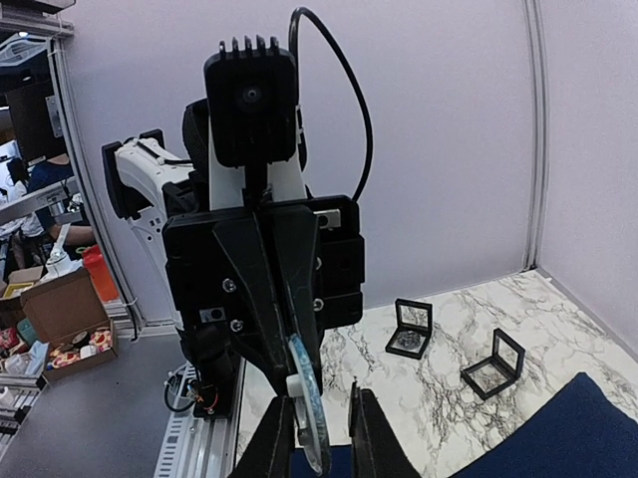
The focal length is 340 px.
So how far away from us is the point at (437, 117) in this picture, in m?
0.649 m
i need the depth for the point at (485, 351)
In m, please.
0.542 m
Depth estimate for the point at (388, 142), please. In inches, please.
26.1 in
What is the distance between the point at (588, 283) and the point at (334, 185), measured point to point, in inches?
23.6 in
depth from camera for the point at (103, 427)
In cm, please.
48.1 cm
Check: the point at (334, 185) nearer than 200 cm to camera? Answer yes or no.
yes
